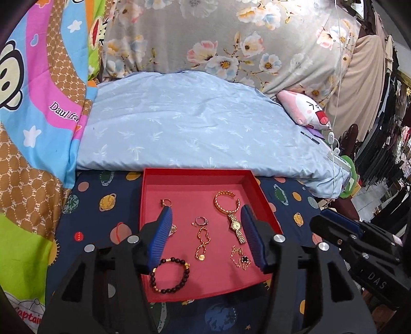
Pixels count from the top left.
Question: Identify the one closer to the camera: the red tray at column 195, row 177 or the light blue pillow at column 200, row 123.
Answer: Going with the red tray.

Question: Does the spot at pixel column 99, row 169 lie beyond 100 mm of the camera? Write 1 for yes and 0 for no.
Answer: 1

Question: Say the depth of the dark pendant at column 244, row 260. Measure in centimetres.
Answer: Its depth is about 24.4 cm.

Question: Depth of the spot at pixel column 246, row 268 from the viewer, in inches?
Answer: About 9.2 in from the camera.

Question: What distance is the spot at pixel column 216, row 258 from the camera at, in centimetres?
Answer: Its depth is about 24.2 cm.

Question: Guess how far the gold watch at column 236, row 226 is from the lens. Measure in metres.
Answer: 0.291 m or so.

